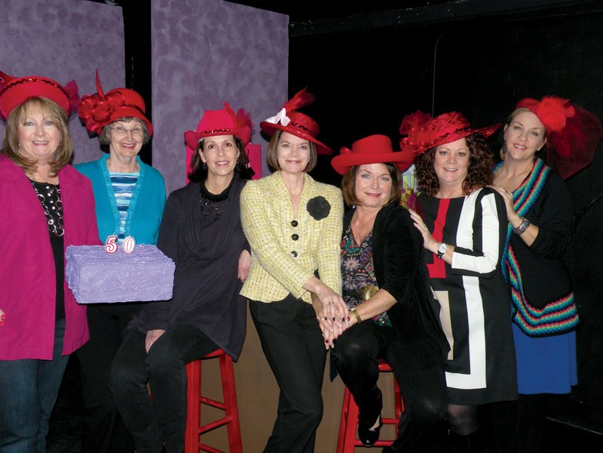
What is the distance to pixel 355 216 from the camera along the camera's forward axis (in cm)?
298

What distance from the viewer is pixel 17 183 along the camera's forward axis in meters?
2.43

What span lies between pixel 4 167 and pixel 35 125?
0.21 m

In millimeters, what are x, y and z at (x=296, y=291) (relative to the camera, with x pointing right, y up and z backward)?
(-22, -286, -2684)

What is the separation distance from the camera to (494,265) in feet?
8.94

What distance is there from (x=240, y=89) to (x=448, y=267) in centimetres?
278

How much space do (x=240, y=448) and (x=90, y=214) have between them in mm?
1416

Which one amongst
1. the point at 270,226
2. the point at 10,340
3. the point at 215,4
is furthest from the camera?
the point at 215,4

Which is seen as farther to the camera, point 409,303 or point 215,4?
point 215,4

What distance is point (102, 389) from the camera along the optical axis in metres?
2.78

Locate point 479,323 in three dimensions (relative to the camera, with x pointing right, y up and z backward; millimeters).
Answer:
(812, -443, -2762)

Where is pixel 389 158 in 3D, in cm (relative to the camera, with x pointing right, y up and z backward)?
(41, 32, -284)

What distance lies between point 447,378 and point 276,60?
336 cm

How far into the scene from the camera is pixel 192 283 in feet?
9.35

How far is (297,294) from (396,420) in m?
0.82

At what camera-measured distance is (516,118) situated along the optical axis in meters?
3.07

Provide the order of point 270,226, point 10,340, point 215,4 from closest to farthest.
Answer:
point 10,340, point 270,226, point 215,4

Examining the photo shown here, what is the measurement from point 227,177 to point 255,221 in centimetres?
40

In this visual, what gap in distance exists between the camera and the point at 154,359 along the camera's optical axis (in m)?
2.61

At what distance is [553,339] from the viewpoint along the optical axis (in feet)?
9.59

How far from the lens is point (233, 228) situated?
9.54 feet

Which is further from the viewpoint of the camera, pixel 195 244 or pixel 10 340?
pixel 195 244

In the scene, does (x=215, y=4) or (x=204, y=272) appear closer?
(x=204, y=272)
